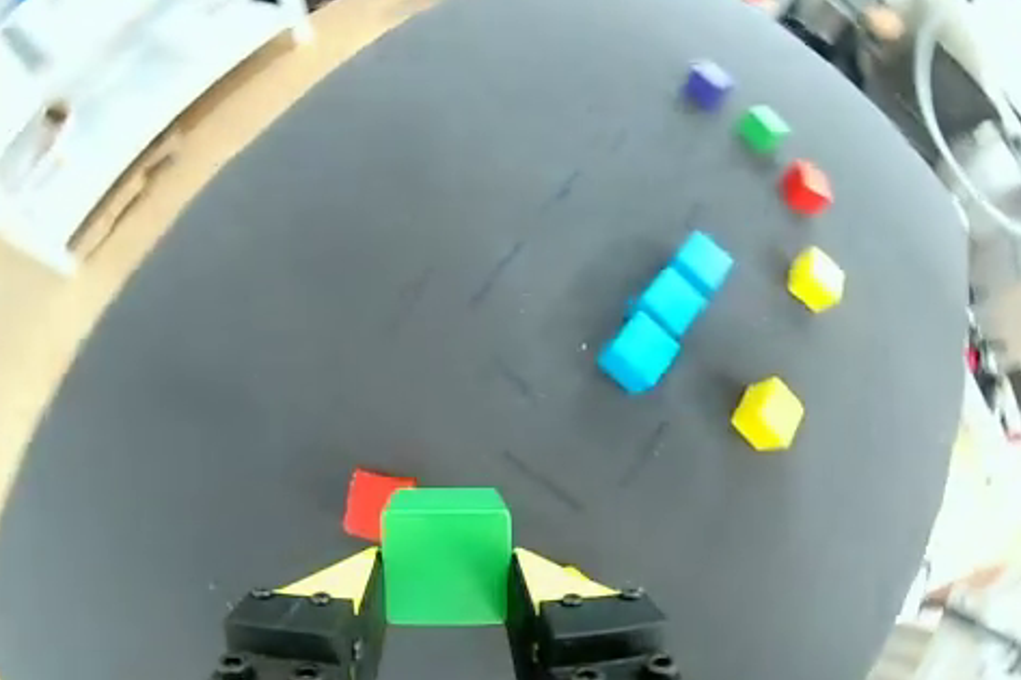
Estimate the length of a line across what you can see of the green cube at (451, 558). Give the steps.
Physical span: about 3.1 cm
Edges: (380, 558), (510, 558)
Span in pixels = 510 - 380 = 130 px
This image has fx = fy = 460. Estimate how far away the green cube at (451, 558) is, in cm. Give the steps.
Distance = focal length * physical span / span in pixels = 460 * 3.1 / 130 = 11.0 cm
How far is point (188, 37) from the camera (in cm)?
91.1
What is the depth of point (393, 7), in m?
1.256
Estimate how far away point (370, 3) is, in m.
1.265
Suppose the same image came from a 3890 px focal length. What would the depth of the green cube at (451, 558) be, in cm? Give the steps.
Distance = focal length * physical span / span in pixels = 3890 * 3.1 / 130 = 92.8 cm
